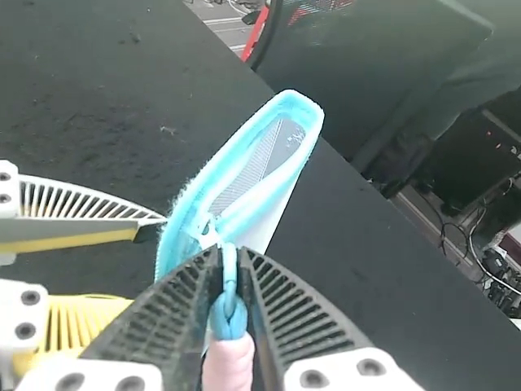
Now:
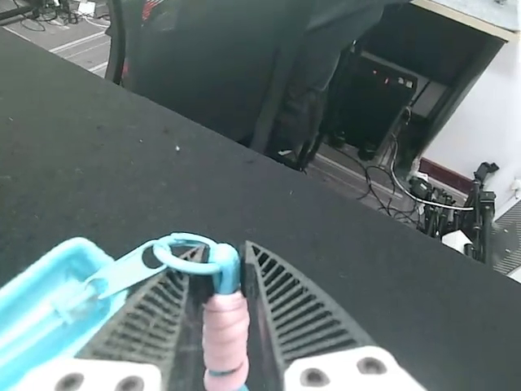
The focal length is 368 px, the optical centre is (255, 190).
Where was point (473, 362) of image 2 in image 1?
out of view
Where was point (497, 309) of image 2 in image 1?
out of view
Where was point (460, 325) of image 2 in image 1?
out of view
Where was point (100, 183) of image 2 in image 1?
hidden
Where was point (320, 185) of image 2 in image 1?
[422, 228]
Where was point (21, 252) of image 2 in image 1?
hidden
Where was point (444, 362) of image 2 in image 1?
out of view
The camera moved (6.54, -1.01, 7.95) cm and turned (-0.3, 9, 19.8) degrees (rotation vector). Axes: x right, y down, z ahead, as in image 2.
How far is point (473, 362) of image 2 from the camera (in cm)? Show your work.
Same point in image 1: out of view, so can't triangulate
Depth ≈ 31.2 cm
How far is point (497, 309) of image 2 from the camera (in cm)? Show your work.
Same point in image 1: out of view, so can't triangulate
Depth ≈ 35.2 cm
